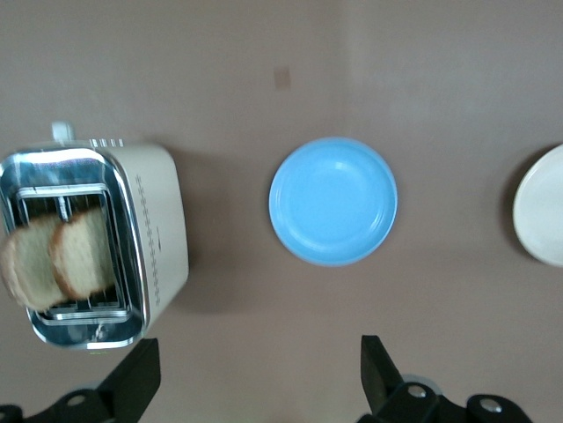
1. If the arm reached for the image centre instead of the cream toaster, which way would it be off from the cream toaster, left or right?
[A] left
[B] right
B
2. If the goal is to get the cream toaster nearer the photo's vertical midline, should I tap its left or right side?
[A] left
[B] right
A
